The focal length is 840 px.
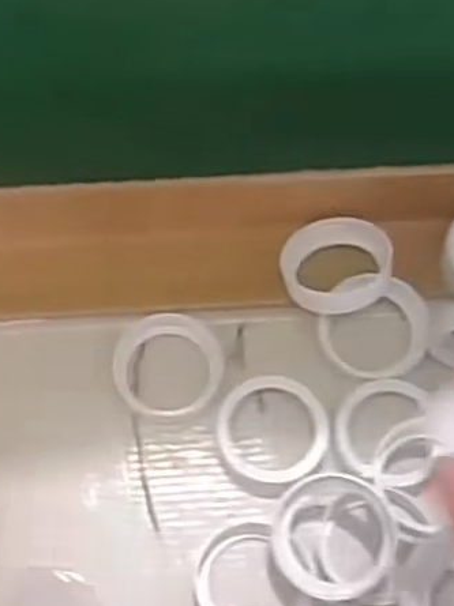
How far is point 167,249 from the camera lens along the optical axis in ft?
1.48

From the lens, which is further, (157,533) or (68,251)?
(68,251)

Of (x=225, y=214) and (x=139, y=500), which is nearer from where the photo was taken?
(x=139, y=500)

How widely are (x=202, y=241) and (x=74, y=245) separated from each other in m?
0.07

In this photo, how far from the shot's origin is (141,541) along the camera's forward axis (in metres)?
0.39

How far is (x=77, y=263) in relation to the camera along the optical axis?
0.44 meters

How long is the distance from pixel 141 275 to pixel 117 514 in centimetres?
12.8

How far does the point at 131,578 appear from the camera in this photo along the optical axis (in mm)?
385

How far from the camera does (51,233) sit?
17.27 inches

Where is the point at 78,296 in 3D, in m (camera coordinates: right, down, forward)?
(-0.080, -0.004, 0.448)

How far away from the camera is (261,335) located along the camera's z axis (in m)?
0.44

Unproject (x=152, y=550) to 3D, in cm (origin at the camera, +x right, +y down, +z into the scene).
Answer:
(-3.5, 11.7, 39.0)

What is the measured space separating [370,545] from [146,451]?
0.12m

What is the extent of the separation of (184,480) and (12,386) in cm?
10.1

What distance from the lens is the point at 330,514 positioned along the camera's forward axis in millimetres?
391

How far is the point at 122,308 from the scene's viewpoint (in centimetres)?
45.4

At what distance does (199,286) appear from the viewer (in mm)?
456

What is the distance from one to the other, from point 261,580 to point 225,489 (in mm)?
46

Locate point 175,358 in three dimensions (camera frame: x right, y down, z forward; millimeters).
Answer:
(-27, 29, 429)

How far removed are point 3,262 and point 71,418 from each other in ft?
0.30
